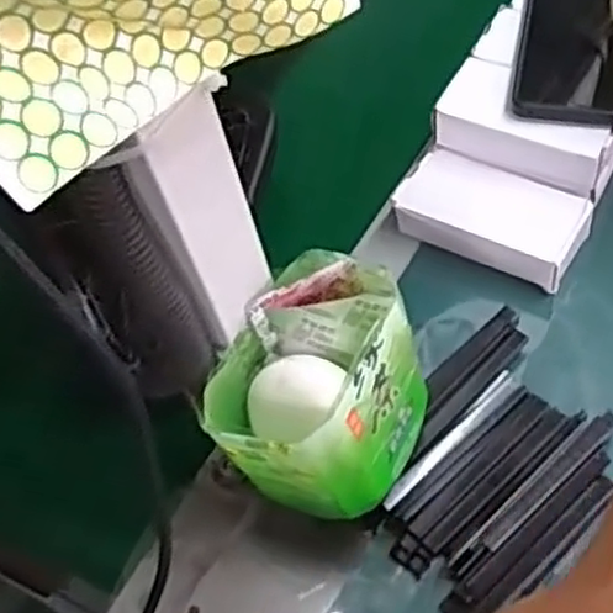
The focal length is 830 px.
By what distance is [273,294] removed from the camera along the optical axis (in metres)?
0.411

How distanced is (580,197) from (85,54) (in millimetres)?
376

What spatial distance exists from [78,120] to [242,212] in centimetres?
12.3

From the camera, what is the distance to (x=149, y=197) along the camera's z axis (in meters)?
0.328

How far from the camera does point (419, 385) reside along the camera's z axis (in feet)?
1.439

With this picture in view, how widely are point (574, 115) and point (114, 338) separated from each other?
334mm

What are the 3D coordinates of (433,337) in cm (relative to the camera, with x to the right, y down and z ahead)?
(8.8, 2.2, 56.3)

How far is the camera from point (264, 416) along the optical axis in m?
0.421

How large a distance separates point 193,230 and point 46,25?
0.108 metres

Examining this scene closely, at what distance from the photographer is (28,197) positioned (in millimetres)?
256

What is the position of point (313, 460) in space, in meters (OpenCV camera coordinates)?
(0.005, 0.070, 0.375)

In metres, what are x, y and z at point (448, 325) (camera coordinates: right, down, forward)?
(0.099, 0.013, 0.566)

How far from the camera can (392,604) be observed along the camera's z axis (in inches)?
17.71

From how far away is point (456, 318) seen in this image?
0.569m

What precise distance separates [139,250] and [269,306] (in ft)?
0.274

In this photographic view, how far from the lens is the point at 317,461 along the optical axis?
376 mm

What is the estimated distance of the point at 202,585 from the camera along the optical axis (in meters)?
0.468
